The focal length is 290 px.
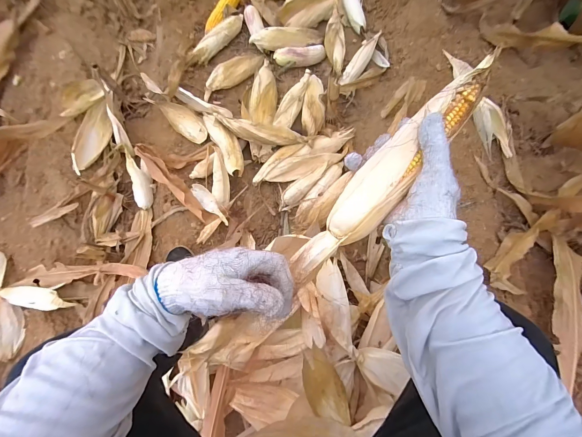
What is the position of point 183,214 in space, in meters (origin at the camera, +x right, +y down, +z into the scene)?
(-0.320, -0.010, 0.854)

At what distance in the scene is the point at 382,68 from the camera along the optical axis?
0.954 meters

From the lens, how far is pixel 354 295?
29.43 inches

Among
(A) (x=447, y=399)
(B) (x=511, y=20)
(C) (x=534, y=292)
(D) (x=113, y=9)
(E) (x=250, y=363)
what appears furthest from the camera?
(D) (x=113, y=9)

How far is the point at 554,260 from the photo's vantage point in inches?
28.68

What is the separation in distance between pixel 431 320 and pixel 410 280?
45mm

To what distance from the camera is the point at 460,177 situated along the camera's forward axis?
2.692ft

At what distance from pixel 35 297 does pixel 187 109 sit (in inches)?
26.12

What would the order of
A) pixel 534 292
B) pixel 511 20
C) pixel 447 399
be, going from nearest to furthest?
1. pixel 447 399
2. pixel 534 292
3. pixel 511 20

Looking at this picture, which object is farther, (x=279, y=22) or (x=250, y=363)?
(x=279, y=22)

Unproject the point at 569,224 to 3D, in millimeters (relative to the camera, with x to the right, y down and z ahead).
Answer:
(783, 18, 806)

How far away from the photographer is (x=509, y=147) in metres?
0.854

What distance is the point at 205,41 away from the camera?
95.3 centimetres

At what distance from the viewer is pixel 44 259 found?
796mm

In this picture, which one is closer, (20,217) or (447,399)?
(447,399)

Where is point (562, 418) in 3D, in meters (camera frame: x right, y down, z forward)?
(0.228, 0.168, 0.241)

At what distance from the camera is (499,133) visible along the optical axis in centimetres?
86.0

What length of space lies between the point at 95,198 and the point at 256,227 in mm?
459

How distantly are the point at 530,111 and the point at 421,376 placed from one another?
1.053 meters

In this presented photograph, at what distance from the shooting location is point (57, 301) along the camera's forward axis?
2.395 feet

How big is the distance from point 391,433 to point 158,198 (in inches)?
31.98

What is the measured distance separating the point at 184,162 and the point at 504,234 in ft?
3.034

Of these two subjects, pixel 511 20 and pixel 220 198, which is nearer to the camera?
pixel 220 198
